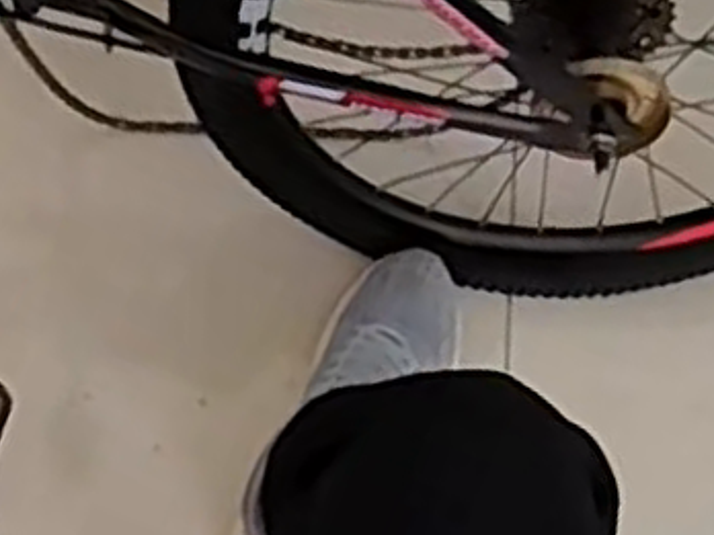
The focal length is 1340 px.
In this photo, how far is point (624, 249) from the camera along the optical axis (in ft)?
3.37

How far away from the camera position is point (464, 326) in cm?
103.4

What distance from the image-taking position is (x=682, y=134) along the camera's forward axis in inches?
38.82

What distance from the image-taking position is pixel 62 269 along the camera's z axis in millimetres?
1217

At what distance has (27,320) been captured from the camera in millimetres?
1212

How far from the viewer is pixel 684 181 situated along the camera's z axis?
3.280ft

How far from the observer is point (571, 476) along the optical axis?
0.53 metres

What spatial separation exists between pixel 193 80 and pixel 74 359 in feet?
1.34

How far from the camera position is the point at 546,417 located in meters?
0.54

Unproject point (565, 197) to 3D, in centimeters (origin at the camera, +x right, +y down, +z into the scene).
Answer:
(15.9, -5.3, 102.0)

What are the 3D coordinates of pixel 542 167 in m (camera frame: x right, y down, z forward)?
(0.142, -0.076, 1.017)

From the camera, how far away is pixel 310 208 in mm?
1012

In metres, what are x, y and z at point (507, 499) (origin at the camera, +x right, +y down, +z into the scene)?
(0.059, 0.090, 0.517)
